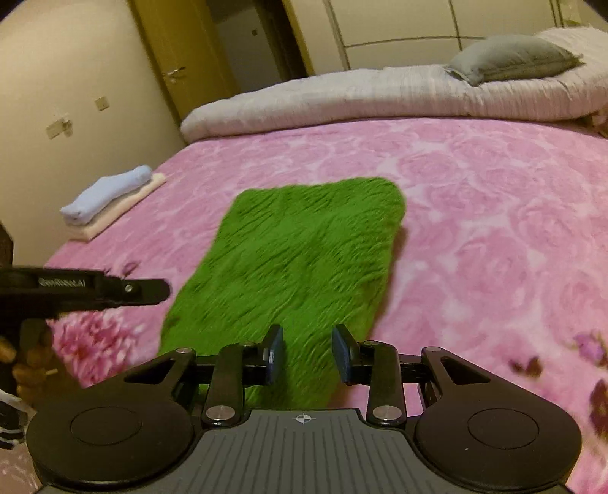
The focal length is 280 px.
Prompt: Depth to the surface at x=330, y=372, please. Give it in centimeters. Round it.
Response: Roughly 15 centimeters from the viewpoint.

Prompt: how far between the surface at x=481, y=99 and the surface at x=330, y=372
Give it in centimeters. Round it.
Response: It's about 75 centimeters.

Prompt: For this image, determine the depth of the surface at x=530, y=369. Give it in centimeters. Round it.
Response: It's roughly 15 centimeters from the lens.

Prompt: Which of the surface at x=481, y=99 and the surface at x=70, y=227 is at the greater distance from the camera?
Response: I think the surface at x=70, y=227.

